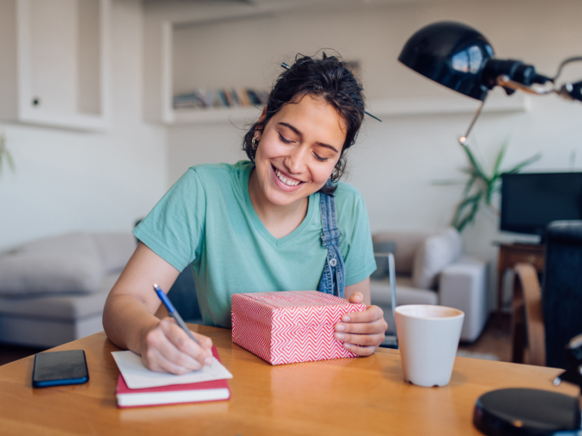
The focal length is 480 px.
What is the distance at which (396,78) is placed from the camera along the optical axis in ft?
14.2

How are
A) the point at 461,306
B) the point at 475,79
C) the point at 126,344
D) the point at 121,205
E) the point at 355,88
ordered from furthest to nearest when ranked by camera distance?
1. the point at 121,205
2. the point at 461,306
3. the point at 355,88
4. the point at 126,344
5. the point at 475,79

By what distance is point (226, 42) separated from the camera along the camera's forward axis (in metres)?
4.91

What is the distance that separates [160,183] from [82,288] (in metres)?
2.47

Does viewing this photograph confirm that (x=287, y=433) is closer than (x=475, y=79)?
Yes

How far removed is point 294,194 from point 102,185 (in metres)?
3.65

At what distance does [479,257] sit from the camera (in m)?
4.04

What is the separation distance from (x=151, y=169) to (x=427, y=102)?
9.13 feet

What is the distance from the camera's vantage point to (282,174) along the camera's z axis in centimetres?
108

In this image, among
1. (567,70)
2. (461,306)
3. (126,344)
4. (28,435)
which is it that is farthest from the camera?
(567,70)

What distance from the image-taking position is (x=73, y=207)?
4014mm

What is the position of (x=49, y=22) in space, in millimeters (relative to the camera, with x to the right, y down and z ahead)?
(-1892, -1534, 3780)

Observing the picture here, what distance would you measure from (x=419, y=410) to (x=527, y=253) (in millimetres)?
3134

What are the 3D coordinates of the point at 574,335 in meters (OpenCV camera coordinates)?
(0.90, 0.37, 1.53)

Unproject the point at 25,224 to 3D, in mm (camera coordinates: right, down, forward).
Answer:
(-1984, 49, 3602)

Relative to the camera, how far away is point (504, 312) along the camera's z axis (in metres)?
3.99

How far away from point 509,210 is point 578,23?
5.16ft

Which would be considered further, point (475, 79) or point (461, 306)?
point (461, 306)

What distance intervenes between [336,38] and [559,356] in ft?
12.0

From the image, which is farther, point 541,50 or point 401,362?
point 541,50

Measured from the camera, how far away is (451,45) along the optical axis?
26.5 inches

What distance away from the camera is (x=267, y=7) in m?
4.27

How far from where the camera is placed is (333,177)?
131 centimetres
